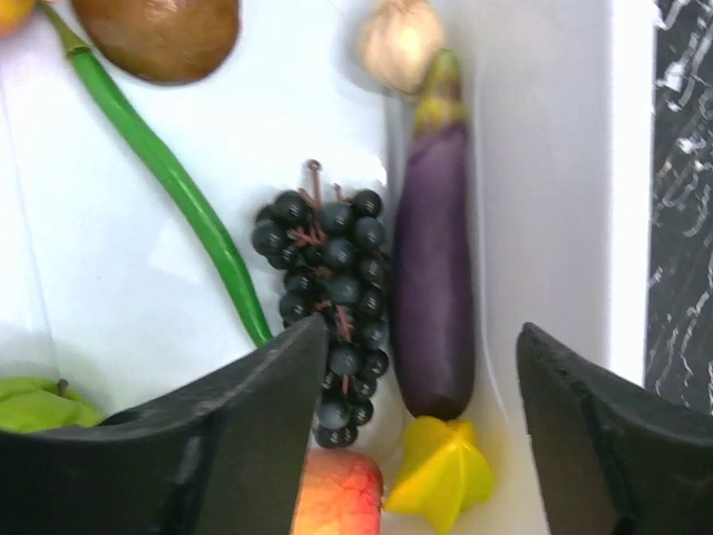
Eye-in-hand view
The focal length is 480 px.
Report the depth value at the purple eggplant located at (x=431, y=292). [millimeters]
261 mm.
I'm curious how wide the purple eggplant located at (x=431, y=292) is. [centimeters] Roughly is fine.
4 cm.
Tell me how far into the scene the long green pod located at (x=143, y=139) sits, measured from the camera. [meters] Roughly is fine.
0.24 m.
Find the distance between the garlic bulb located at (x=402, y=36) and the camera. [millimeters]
235 mm.
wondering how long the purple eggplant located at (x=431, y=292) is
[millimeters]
181 mm.
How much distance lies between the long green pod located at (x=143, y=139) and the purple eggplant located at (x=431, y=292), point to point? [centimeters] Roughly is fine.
16 cm.
